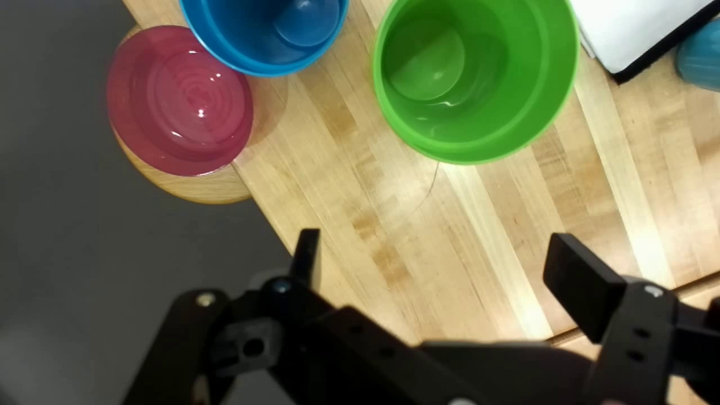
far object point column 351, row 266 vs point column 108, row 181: Point column 108, row 181.
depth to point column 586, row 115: 0.373 metres.
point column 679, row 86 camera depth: 0.361 metres.
